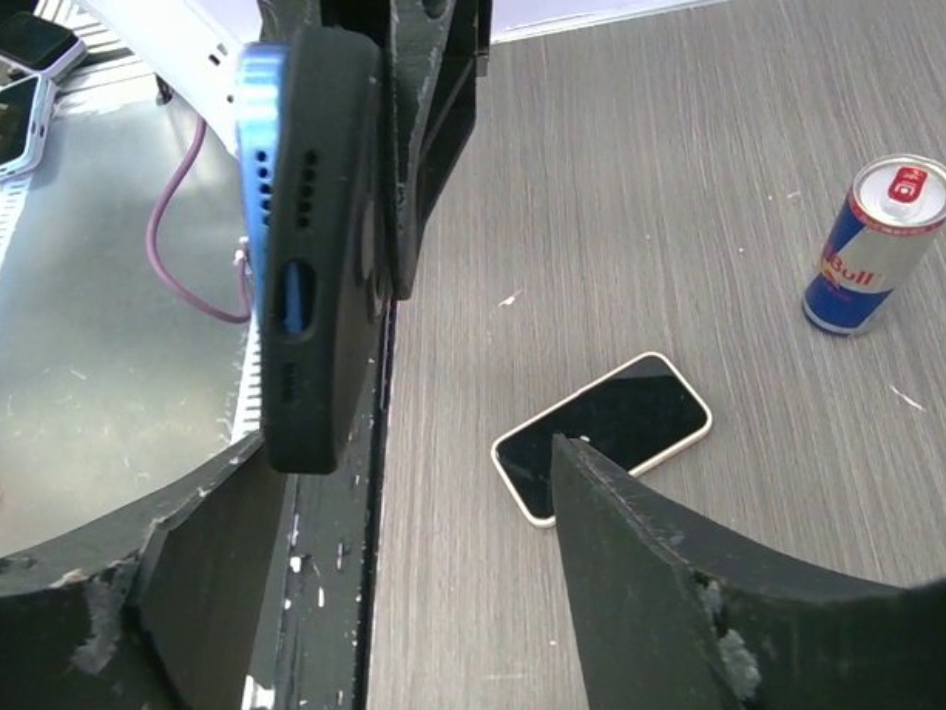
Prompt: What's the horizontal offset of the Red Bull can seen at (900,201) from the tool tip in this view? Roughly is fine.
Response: 269 millimetres to the right

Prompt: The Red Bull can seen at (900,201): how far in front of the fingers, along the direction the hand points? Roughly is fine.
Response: 231 millimetres

